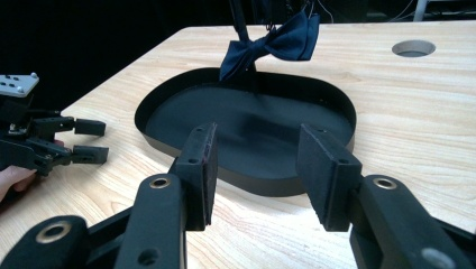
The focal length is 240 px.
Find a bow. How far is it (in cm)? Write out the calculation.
Pixel: (287, 42)
Endpoints: (227, 54), (318, 32)
Size in the image = sqrt((318 - 227)^2 + (54 - 32)^2) = 94 px
Real size: about 9.7 cm
Depth = focal length * real size / size in the image = 240 * 9.7 / 94 = 24.8 cm
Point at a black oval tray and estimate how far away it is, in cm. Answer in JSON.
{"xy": [258, 104], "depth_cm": 32.8}
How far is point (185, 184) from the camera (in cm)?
7.6
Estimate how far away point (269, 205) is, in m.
0.22
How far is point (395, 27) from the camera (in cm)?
38.6
